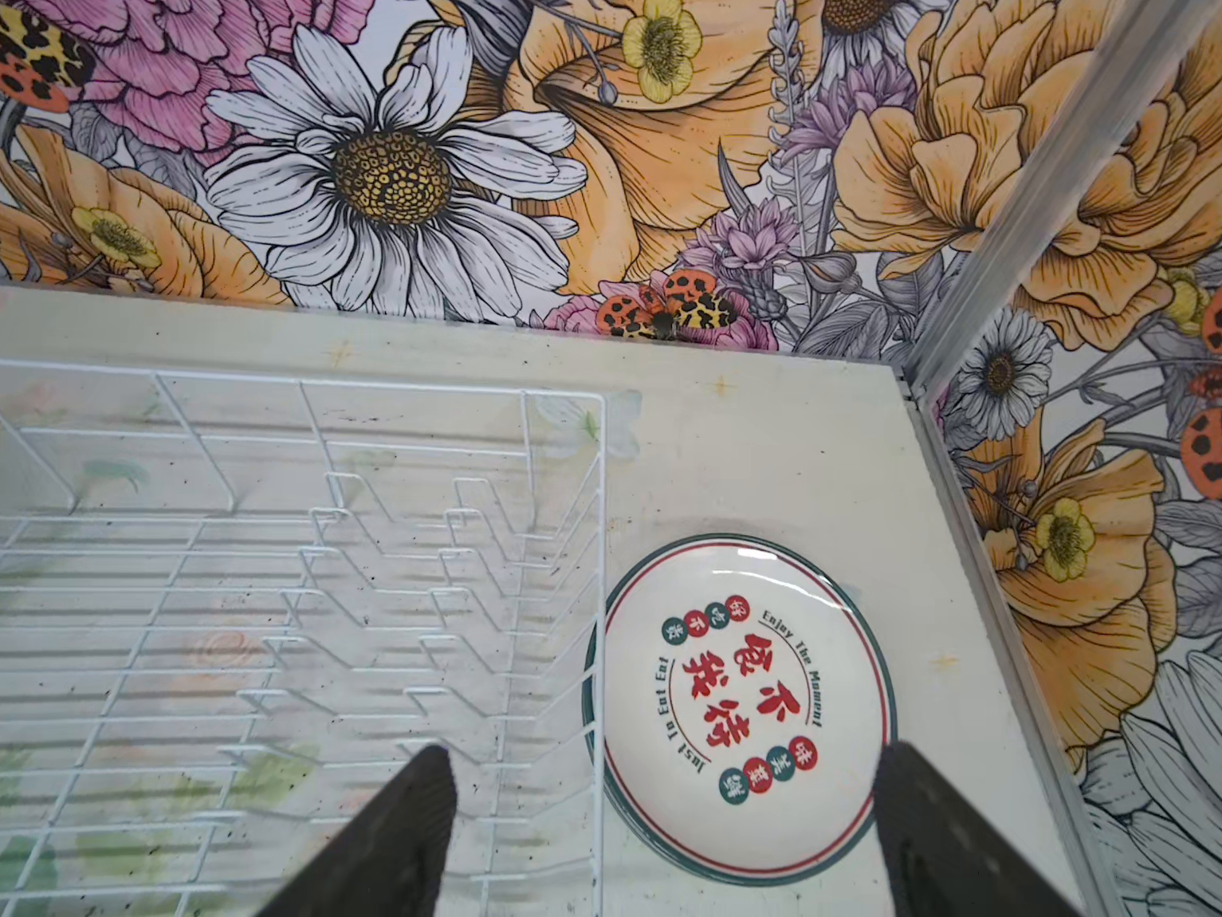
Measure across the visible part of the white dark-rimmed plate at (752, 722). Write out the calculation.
Physical size: about 18.3 cm
Edge pixels: (605, 709), (893, 709)
Size in pixels = 893 - 605 = 288 px
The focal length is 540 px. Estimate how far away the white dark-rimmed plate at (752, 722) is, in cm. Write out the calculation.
Distance = focal length * physical size / size in pixels = 540 * 18.3 / 288 = 34.3 cm
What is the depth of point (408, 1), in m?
0.38
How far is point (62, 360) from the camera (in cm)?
47.3
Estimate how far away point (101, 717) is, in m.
0.32
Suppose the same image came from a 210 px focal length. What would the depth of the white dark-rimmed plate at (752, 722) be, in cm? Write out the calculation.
Distance = focal length * physical size / size in pixels = 210 * 18.3 / 288 = 13.3 cm
